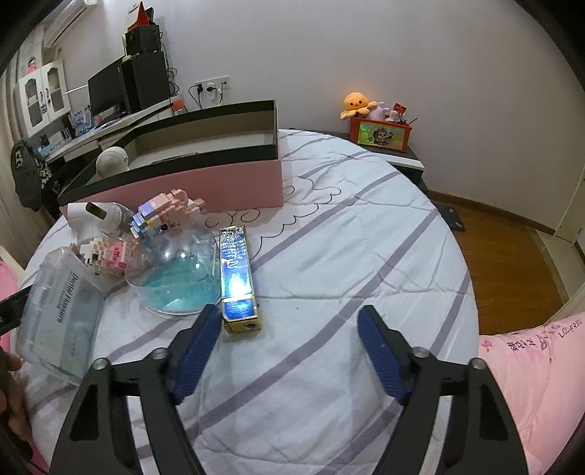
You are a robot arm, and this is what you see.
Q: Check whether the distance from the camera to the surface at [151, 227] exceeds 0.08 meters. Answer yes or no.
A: yes
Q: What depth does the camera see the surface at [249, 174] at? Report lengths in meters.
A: 0.178 meters
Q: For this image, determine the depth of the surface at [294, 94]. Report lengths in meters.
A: 1.104 meters
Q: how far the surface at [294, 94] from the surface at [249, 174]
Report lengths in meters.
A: 1.268 meters
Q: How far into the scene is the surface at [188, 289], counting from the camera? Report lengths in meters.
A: 0.142 meters
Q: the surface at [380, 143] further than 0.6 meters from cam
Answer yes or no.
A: yes
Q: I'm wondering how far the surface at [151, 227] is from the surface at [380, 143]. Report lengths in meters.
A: 1.227 meters
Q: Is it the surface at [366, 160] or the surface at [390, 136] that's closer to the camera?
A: the surface at [366, 160]
